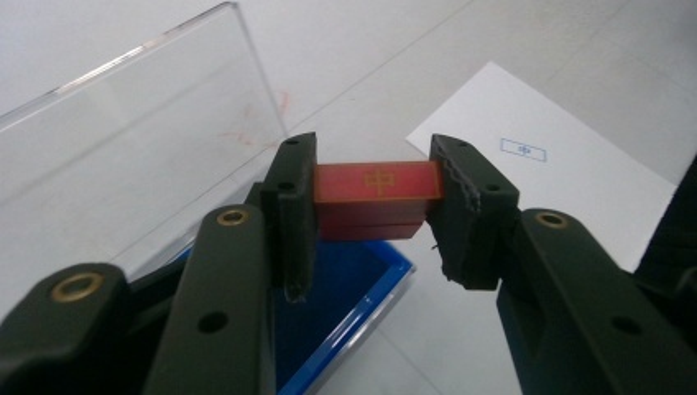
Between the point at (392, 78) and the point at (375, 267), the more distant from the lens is the point at (392, 78).
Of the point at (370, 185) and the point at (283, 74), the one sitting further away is the point at (283, 74).
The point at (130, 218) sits 19 cm from the camera.
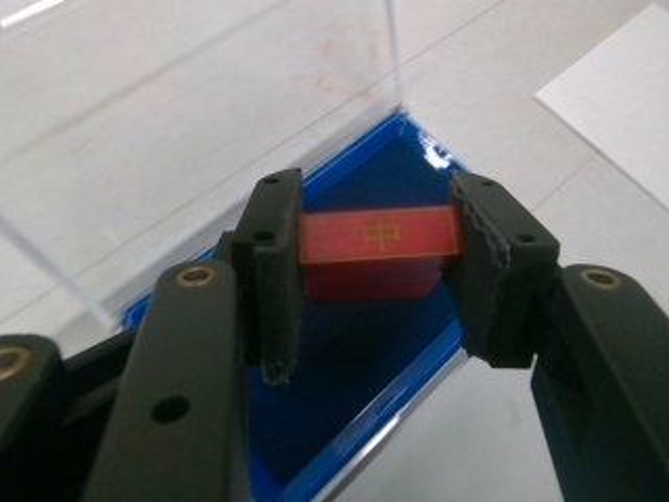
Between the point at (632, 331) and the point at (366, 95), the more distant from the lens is the point at (366, 95).
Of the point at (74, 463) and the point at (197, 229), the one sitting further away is the point at (197, 229).
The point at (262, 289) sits 8 cm from the camera.
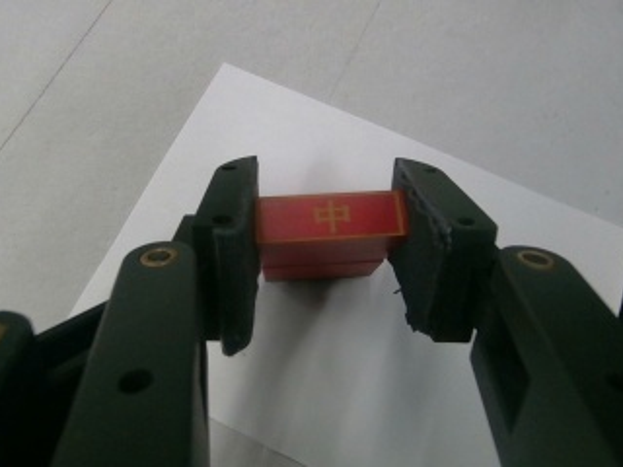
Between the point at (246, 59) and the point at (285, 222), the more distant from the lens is the point at (246, 59).
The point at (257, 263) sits 10 cm from the camera.
